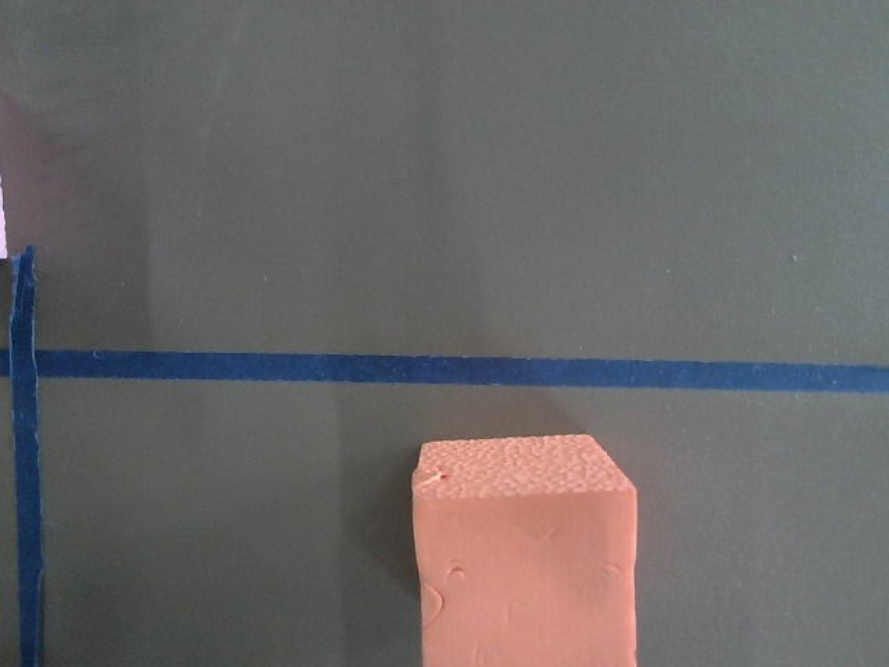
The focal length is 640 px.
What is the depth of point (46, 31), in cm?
21.9
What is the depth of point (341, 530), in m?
0.23
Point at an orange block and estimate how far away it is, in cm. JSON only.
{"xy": [525, 520], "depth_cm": 16.7}
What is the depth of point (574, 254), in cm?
22.1
